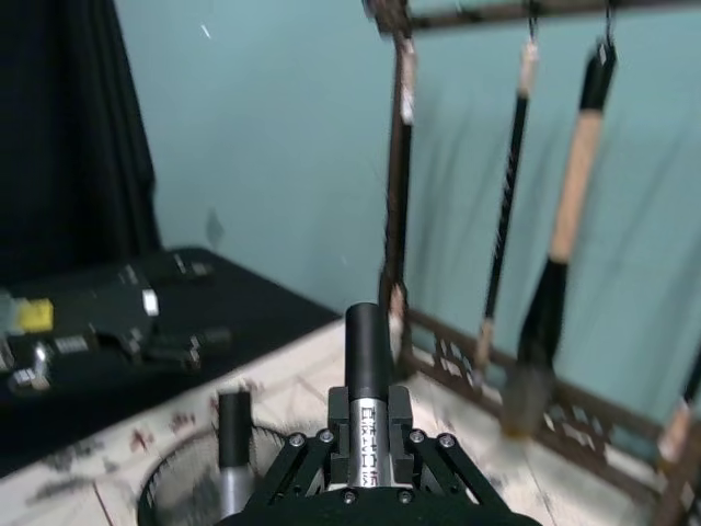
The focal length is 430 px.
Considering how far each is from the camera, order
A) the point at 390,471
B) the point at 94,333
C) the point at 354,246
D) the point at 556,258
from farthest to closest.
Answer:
1. the point at 354,246
2. the point at 94,333
3. the point at 556,258
4. the point at 390,471

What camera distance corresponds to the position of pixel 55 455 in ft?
1.198

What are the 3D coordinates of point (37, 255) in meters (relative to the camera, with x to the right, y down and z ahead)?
(-0.616, -0.015, 0.850)

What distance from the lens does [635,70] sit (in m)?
0.310

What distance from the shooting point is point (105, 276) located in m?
0.716

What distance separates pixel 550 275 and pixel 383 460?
0.167 m

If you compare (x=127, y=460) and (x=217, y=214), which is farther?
(x=217, y=214)

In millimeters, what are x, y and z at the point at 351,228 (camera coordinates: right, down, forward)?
(5, -46, 567)

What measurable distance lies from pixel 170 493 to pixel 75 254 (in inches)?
32.49

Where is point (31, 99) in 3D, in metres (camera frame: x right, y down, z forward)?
(-0.579, -0.300, 0.782)

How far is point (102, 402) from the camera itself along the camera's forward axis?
427 millimetres

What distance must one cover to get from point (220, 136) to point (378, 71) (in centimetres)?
34.5

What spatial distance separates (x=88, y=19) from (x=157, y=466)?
863 mm

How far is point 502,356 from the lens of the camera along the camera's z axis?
0.322 meters

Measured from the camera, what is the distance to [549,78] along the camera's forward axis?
1.154 feet

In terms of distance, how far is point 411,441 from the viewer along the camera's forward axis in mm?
144

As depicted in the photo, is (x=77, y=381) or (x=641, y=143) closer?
(x=641, y=143)

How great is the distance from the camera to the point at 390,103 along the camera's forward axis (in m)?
0.476

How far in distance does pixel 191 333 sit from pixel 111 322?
9.30 inches

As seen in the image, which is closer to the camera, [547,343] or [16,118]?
[547,343]

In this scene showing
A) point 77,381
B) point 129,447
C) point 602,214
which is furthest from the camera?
point 77,381

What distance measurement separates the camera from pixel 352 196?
55.2 centimetres

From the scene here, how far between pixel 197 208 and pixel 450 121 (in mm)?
577
